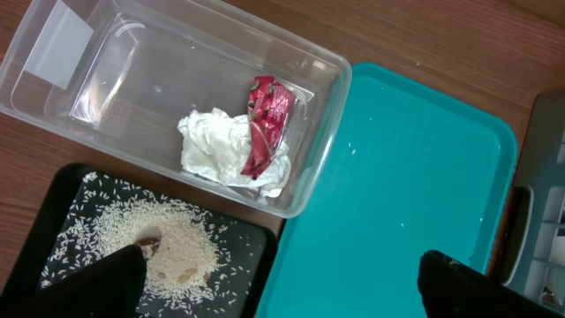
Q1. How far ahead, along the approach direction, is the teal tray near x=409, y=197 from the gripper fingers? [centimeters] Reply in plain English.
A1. Only counting the approach direction, the teal tray near x=409, y=197 is forward of the fingertip plane by 28.2 cm.

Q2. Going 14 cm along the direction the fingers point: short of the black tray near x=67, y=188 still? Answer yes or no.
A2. Yes.

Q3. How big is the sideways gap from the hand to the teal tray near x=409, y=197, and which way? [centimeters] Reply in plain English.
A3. Centering the tool tip on the teal tray near x=409, y=197 calls for a sideways translation of 18.4 cm right.

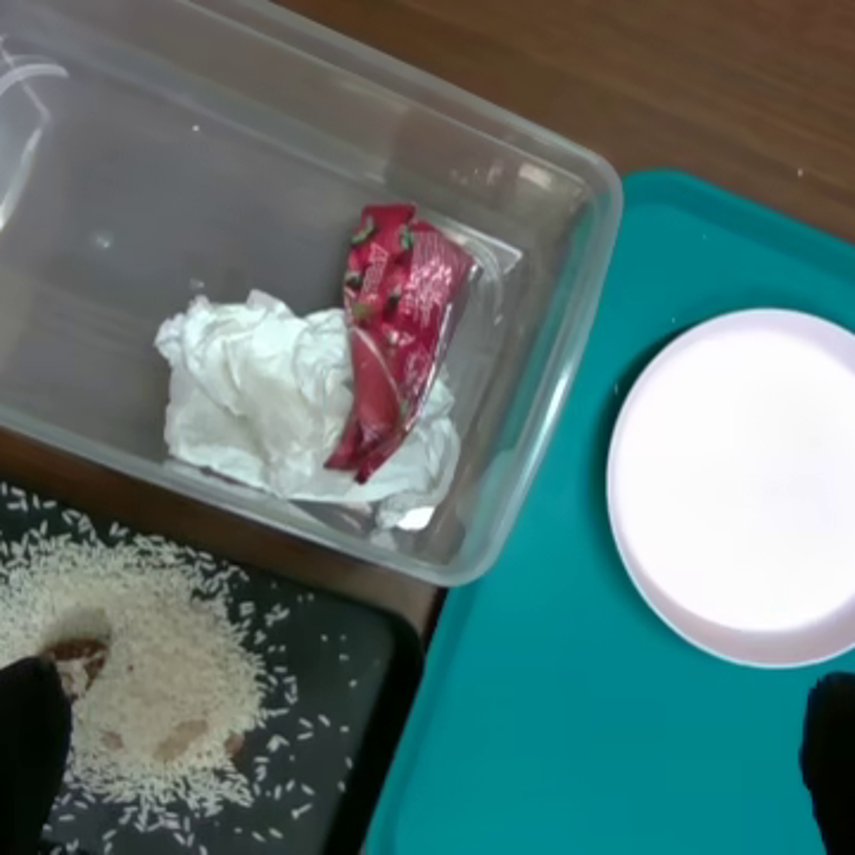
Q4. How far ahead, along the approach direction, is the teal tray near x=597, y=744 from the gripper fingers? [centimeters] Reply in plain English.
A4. Only counting the approach direction, the teal tray near x=597, y=744 is forward of the fingertip plane by 21.5 cm.

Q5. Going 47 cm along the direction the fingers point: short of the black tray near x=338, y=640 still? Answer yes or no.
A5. No.

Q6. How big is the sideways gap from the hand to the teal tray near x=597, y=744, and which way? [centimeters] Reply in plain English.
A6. Centering the tool tip on the teal tray near x=597, y=744 calls for a sideways translation of 8.2 cm right.

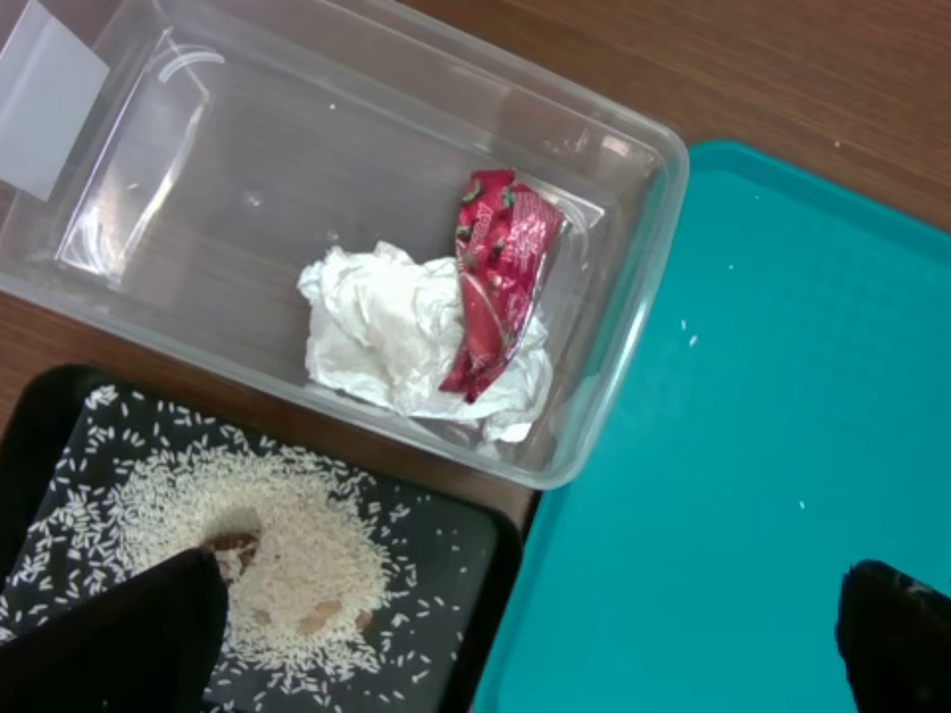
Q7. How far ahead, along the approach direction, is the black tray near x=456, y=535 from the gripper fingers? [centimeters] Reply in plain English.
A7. Only counting the approach direction, the black tray near x=456, y=535 is forward of the fingertip plane by 22.7 cm.

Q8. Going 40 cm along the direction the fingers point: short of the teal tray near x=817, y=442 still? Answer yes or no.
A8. No.

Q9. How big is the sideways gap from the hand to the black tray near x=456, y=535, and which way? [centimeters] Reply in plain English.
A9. Centering the tool tip on the black tray near x=456, y=535 calls for a sideways translation of 4.6 cm left.

